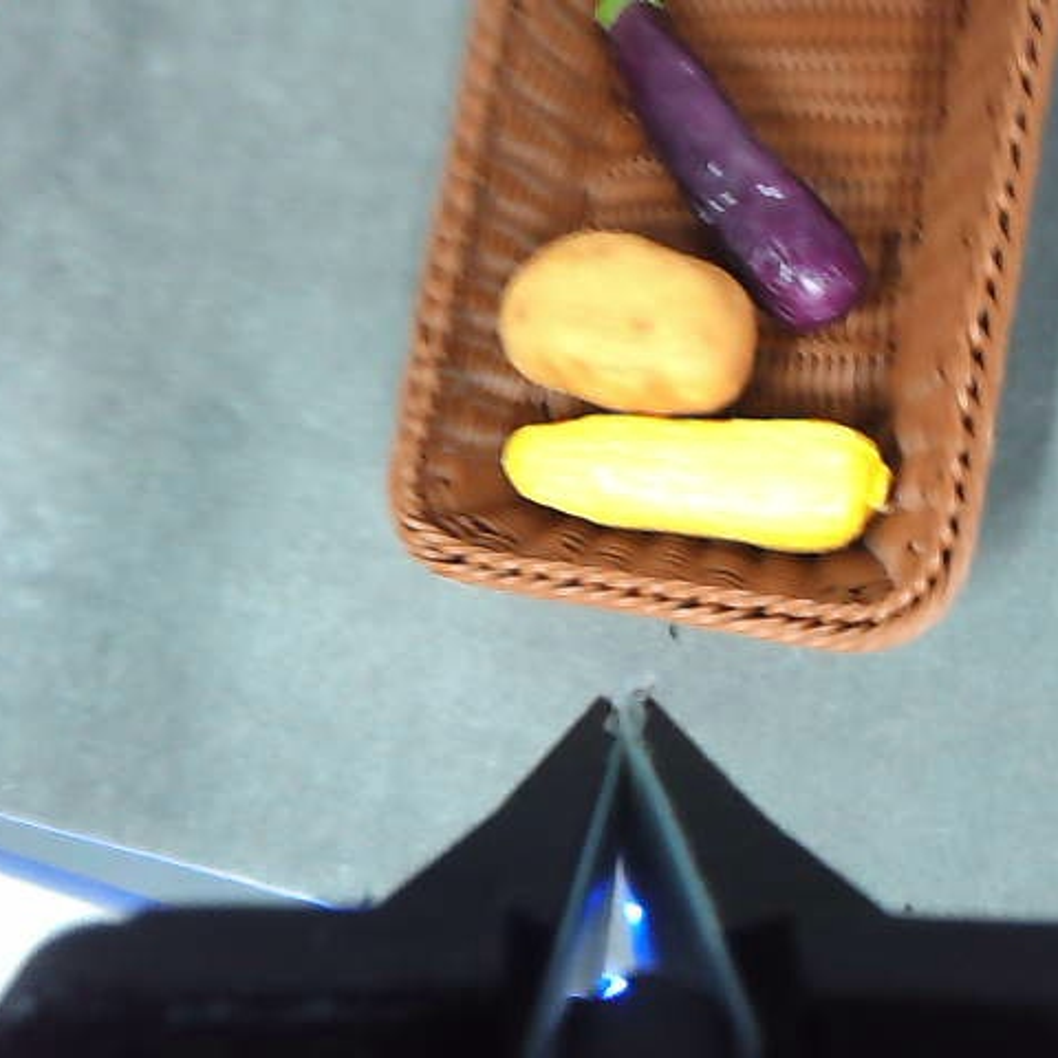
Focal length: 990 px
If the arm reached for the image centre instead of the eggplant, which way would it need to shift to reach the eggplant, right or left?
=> right
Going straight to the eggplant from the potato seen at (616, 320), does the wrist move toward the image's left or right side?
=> right
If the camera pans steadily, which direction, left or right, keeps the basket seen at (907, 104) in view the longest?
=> right
